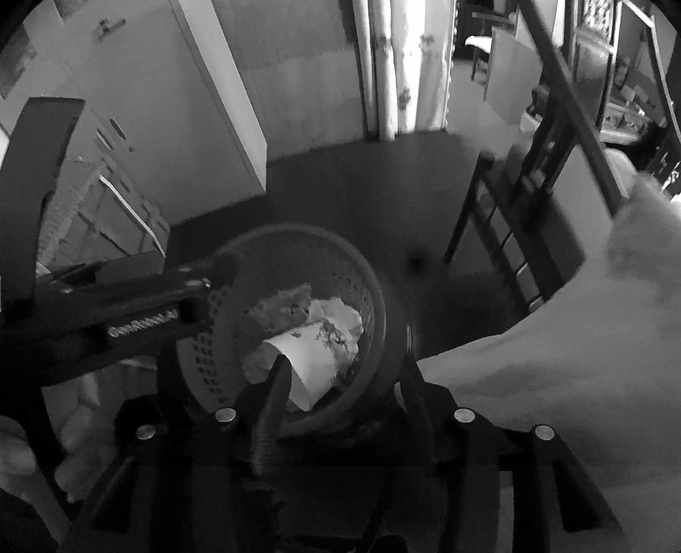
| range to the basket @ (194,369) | 23.8 cm |
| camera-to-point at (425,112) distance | 130.5 cm |
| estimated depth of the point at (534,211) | 38.8 cm |
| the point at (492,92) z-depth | 152.3 cm |
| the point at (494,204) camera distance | 52.5 cm |
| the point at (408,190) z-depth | 110.3 cm |
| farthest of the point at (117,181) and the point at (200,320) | The point at (117,181) |
